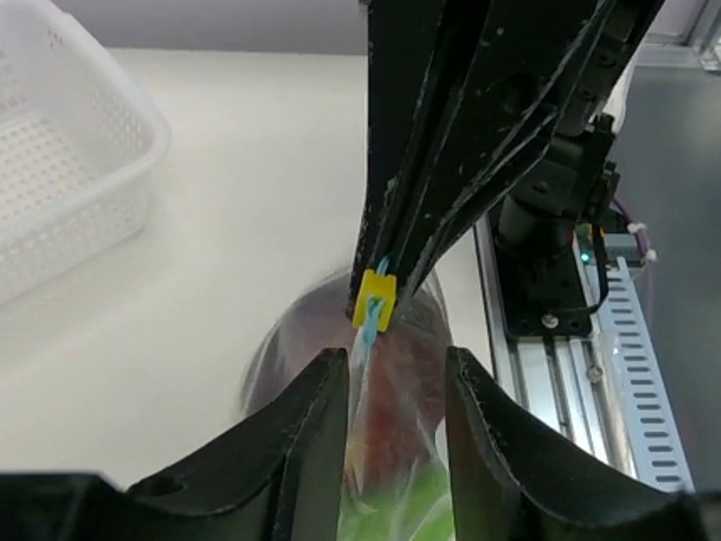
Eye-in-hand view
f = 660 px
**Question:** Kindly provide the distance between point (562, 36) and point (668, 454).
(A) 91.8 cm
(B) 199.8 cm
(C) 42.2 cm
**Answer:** C

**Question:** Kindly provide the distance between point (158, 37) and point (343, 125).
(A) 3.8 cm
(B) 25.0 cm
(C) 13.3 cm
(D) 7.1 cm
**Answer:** B

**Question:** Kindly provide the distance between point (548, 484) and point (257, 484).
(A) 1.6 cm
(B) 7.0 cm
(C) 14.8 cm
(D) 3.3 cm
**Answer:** D

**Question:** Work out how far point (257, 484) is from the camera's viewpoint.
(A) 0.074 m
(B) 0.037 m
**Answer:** A

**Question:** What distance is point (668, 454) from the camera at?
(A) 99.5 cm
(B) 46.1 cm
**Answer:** B

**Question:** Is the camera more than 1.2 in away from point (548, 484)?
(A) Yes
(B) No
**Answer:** A

